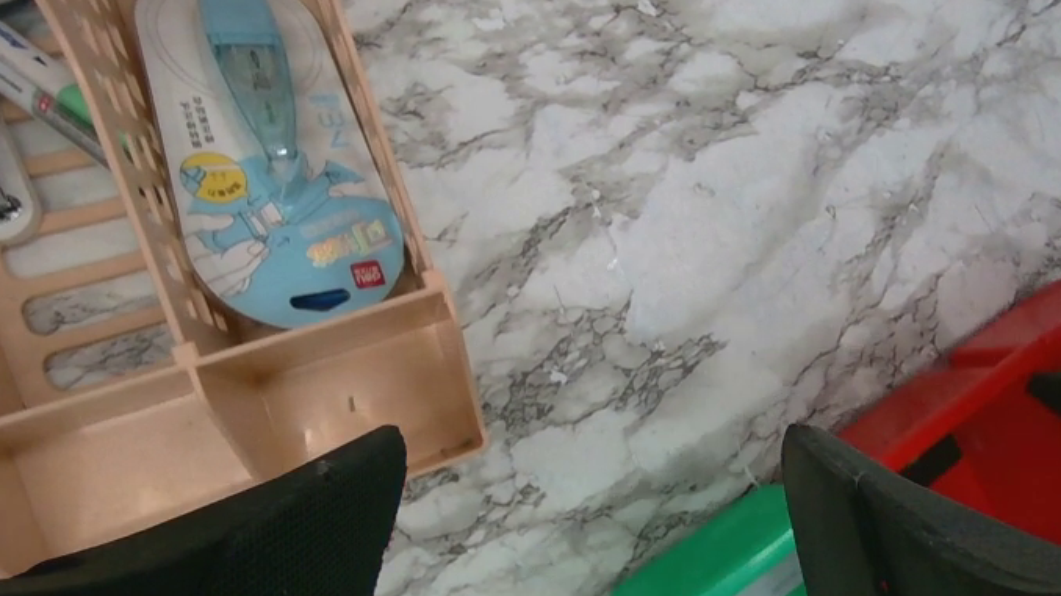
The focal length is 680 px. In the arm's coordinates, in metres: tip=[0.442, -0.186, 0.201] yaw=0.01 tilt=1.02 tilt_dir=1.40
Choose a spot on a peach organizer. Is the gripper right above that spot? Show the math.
Peach organizer: at (91, 460)
Going straight down, the gripper lands at: (492, 439)
Offset right in the image ≈ -0.152 m
Offset up in the image ≈ -0.008 m
Image right, in the arm's axes = (cos(yaw), sin(yaw)) = (cos(0.01), sin(0.01)) = (1.000, 0.010)
Image up, in the arm's axes = (-sin(yaw), cos(yaw)) = (-0.010, 1.000)
Move = offset right × image right + offset up × image up = -0.152 × (1.000, 0.010) + (-0.008) × (-0.010, 1.000) = (-0.152, -0.010) m
Goal = tip + move = (0.442, -0.186) + (-0.152, -0.010) = (0.290, -0.196) m
Distance to move = √((-0.152)² + (-0.010)²) = 0.152 m
Lined up (within 0.02 m)? 0.152 ≥ 0.02, so no
